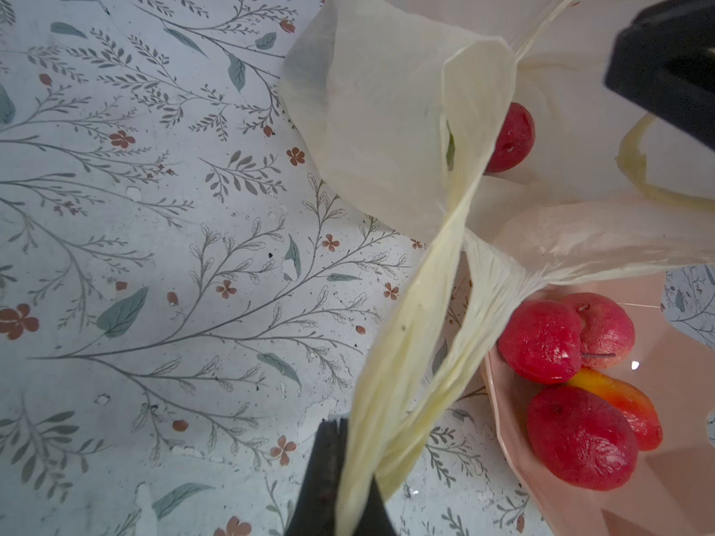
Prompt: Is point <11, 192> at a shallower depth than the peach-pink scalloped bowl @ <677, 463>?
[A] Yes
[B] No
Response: A

